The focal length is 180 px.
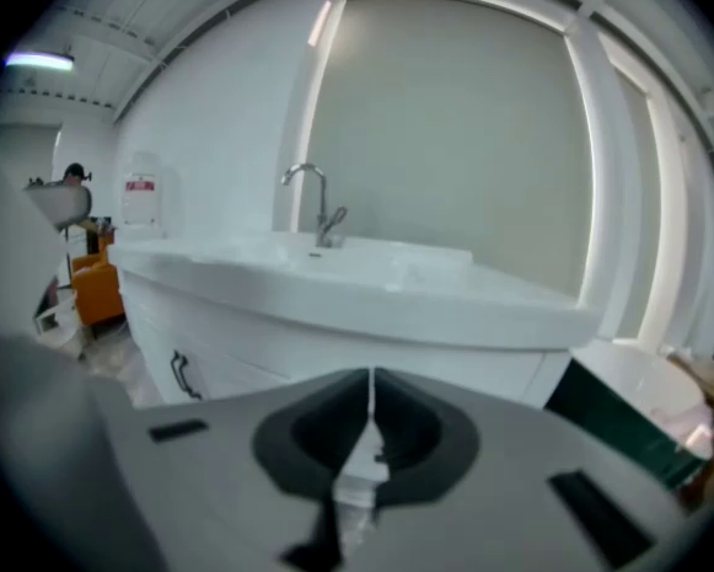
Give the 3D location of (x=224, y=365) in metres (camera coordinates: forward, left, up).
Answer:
(0.258, 0.218, -0.131)

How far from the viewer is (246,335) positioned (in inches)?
8.74

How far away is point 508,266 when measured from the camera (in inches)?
26.19

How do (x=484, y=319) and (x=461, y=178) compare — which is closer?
(x=484, y=319)

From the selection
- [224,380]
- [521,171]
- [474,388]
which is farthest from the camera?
[521,171]

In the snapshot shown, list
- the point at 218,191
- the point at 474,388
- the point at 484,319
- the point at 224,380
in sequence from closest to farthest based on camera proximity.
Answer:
the point at 484,319 → the point at 474,388 → the point at 224,380 → the point at 218,191

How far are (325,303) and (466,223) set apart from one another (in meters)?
0.753

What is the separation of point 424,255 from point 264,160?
0.734 m

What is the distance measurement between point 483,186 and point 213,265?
2.967 feet

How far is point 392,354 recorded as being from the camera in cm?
17.9

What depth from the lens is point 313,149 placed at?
740mm

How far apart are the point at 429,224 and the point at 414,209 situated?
0.087 meters

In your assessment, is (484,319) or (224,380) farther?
(224,380)

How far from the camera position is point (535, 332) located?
0.131 m

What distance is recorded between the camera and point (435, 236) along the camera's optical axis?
28.17 inches

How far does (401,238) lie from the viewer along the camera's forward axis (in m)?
0.749

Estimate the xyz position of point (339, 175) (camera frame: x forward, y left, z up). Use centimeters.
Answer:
(74.5, 8.1, 49.0)

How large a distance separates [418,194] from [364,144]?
0.331m

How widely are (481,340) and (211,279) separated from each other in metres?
0.287

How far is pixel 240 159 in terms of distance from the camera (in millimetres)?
659

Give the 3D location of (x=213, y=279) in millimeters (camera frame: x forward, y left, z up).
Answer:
(185, 165, 6)

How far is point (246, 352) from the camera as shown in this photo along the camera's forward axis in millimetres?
233
